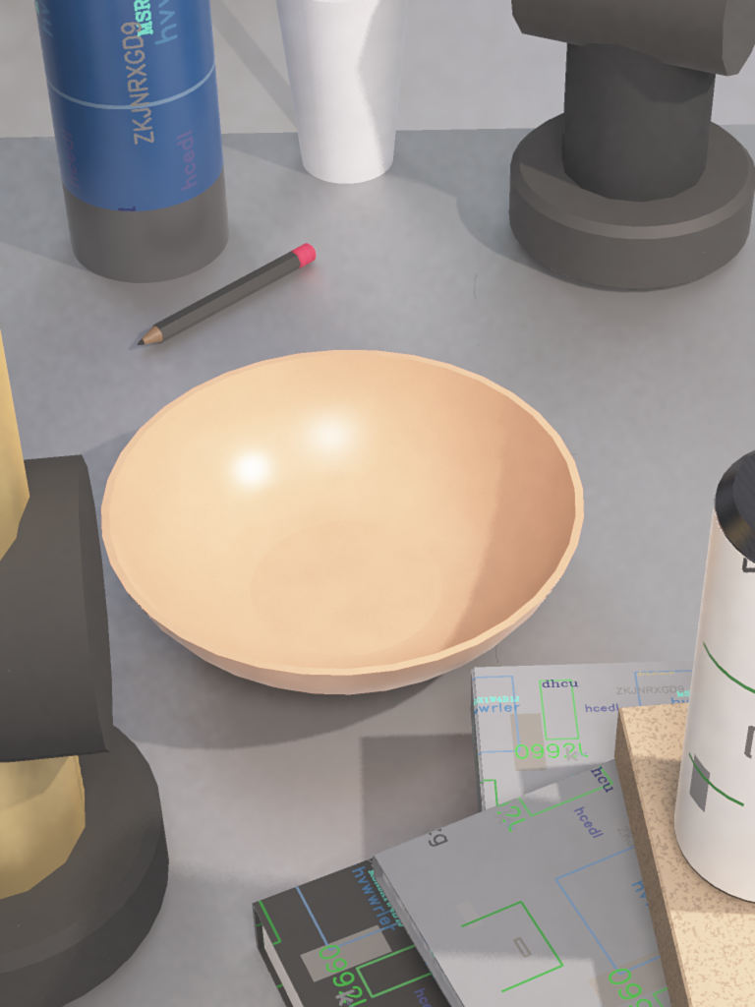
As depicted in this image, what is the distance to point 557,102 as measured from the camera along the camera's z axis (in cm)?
233.9

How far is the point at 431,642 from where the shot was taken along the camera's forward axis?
74.6 centimetres

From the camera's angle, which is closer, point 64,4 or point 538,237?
point 64,4

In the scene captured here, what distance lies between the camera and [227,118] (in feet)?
7.638

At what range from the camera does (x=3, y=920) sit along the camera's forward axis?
0.620 m

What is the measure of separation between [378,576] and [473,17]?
1.838 metres

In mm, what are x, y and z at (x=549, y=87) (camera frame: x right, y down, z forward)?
(204, -495, 2366)

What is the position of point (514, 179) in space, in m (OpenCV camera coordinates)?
(0.064, -0.151, 0.929)

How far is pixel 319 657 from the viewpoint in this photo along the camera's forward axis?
0.743m

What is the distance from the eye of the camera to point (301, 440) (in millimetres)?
809

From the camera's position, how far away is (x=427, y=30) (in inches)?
97.28

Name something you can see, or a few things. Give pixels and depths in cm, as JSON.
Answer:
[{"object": "bowl", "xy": [342, 519], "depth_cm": 79.9}]

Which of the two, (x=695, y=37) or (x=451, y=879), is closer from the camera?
(x=451, y=879)

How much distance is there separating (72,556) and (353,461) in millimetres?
272

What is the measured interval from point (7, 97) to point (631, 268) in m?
1.616

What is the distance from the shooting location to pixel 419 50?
7.990 ft

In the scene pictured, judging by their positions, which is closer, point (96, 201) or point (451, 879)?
point (451, 879)

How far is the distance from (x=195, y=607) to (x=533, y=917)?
0.216m
